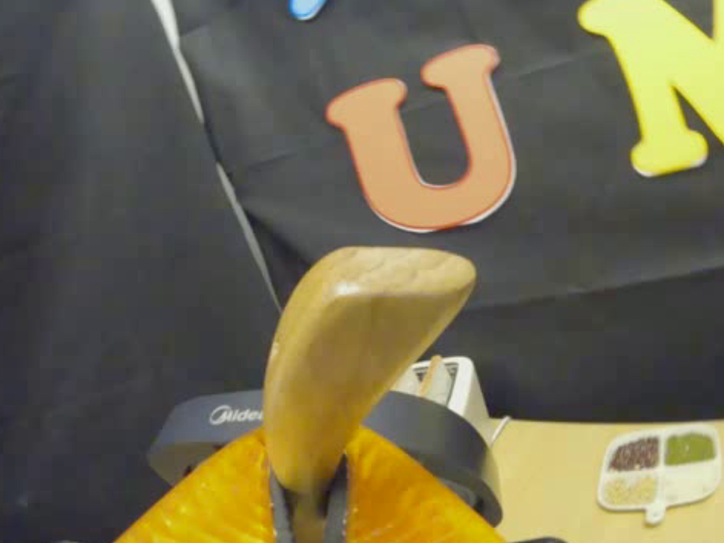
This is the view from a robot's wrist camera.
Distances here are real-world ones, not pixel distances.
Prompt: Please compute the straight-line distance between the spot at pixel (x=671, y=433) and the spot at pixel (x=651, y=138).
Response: approx. 18.1 inches

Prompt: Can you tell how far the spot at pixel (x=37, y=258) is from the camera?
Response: approx. 33.6 inches

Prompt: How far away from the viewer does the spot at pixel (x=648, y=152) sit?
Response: approx. 23.3 inches

